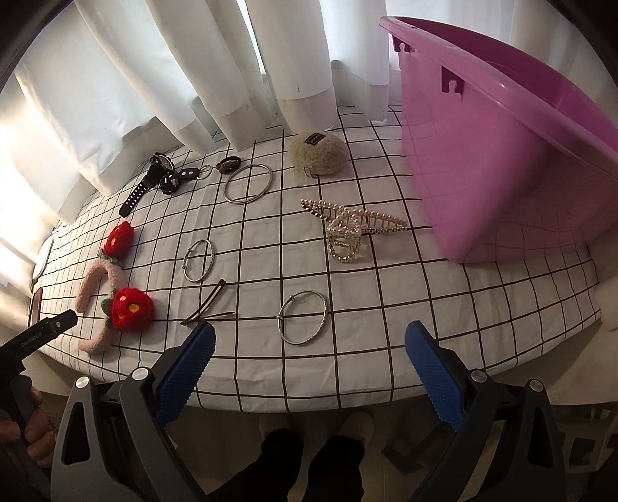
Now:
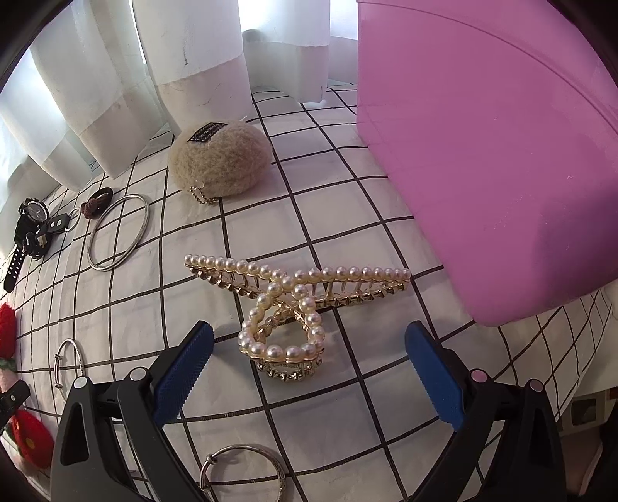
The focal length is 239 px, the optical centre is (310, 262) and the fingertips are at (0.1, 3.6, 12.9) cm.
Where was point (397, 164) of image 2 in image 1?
[416, 169]
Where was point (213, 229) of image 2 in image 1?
[313, 190]
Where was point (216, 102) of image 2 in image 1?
[315, 116]
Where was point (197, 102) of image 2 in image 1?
[303, 114]
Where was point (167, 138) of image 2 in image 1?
[278, 130]
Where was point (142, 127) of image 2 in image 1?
[261, 121]
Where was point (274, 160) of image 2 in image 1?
[350, 158]
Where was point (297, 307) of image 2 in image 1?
[352, 228]
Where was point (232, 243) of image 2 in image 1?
[323, 198]
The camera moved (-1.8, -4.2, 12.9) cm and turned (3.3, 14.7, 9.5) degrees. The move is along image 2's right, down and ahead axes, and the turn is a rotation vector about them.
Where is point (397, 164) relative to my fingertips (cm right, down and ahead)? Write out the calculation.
Match in image 1: (416, 169)
Lens distortion: too large to triangulate
Depth ≈ 13.8 cm
Right of the camera ≈ 5.6 cm
Down from the camera ≈ -6.4 cm
Offset = (right, down, depth) - fingertips = (5.6, -6.4, 13.8) - (0.1, 3.6, 12.9) = (5.5, -10.0, 0.9) cm
Would the fingertips close on that exact spot? no
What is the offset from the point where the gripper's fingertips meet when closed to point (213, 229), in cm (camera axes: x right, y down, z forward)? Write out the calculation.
Match in image 1: (313, 190)
Lens distortion: too large to triangulate
Depth ≈ 14.0 cm
Right of the camera ≈ -6.1 cm
Down from the camera ≈ -2.1 cm
Offset = (right, down, depth) - fingertips = (-6.1, -2.1, 14.0) - (0.1, 3.6, 12.9) = (-6.2, -5.7, 1.1) cm
Would the fingertips close on that exact spot? no
